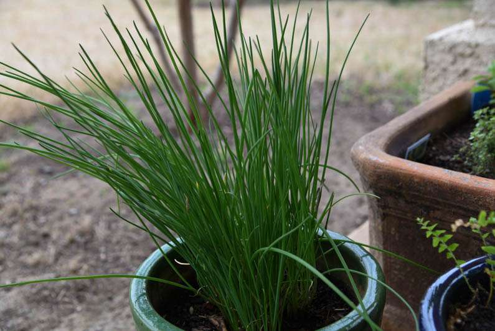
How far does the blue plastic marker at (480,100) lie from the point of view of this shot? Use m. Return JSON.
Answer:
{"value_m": 1.142}
